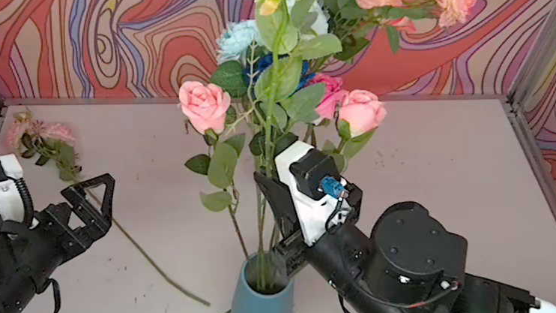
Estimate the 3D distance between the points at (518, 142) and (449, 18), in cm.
62.4
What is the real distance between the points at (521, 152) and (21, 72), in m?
1.095
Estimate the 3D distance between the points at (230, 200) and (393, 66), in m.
0.720
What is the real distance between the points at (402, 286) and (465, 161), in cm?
80.2
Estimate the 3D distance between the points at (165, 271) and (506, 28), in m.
0.861
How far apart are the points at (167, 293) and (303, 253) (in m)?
0.472
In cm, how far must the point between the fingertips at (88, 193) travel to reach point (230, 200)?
18.3
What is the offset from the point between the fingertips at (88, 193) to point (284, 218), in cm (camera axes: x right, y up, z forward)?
23.4, -1.1, -18.1
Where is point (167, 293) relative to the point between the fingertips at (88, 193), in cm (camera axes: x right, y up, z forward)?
7.3, -18.7, 23.0
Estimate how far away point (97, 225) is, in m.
0.608
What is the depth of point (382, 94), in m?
1.281
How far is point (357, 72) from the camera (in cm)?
123.9
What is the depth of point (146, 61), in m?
1.207
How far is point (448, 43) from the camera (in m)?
1.194
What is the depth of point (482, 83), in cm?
127.5
